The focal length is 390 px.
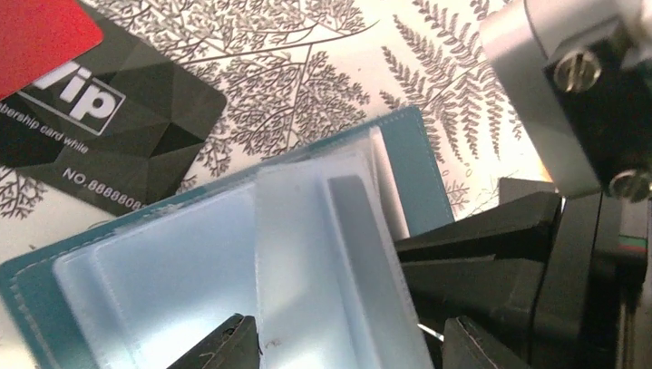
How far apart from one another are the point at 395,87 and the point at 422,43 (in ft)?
0.099

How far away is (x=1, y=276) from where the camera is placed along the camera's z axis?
111mm

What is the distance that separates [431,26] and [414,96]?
0.128 ft

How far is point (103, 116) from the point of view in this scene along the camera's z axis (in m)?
0.125

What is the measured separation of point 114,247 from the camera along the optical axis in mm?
111

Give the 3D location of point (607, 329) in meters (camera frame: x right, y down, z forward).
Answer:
(0.060, 0.031, 0.079)

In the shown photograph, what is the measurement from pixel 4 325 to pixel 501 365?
0.127 metres

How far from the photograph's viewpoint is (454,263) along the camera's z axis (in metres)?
0.107

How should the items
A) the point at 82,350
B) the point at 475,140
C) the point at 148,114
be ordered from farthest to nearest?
1. the point at 475,140
2. the point at 148,114
3. the point at 82,350

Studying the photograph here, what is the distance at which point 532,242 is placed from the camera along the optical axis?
0.348 feet

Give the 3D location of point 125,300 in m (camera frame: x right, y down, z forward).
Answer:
(-0.055, 0.032, 0.110)

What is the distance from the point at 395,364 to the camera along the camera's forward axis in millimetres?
98

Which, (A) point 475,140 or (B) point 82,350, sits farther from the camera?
(A) point 475,140

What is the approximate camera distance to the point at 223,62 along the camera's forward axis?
145mm

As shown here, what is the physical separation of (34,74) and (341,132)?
103mm

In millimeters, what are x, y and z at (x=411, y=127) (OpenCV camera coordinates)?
(39, -26, 179)

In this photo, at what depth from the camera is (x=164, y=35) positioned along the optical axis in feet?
0.446

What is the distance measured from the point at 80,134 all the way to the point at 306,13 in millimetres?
95

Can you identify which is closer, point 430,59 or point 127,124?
point 127,124

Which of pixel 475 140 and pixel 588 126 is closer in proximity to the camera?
pixel 588 126

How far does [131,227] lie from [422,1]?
0.544ft

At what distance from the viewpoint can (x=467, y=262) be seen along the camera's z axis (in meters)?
0.104

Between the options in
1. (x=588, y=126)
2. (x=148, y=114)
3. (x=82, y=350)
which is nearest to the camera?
(x=588, y=126)
